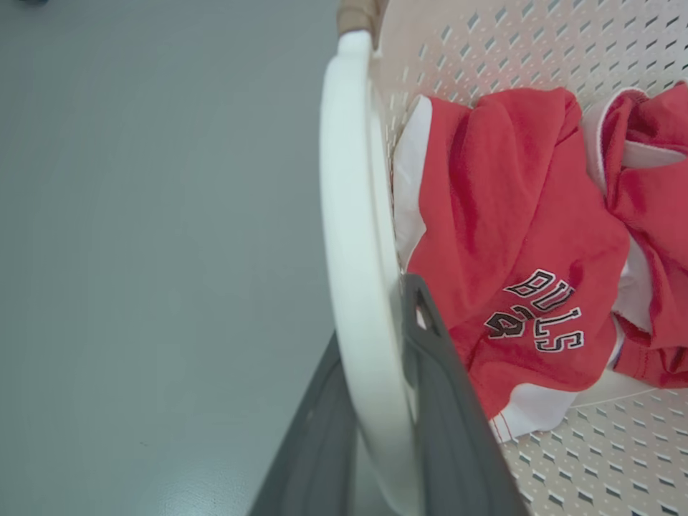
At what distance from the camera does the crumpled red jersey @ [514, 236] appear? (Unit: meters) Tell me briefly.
Somewhere near 0.136 meters.
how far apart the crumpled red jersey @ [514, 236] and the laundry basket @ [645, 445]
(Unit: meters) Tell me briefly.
roughly 0.136 meters
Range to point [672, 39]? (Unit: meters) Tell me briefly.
Around 0.144 meters.
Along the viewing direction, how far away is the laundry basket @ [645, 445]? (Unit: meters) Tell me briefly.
Roughly 0.153 meters from the viewpoint.
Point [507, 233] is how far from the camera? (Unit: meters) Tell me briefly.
I'd estimate 0.137 meters.
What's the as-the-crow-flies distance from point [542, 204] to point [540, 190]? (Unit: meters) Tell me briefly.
0.006 meters
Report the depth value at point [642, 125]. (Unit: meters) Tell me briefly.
Looks like 0.162 meters.
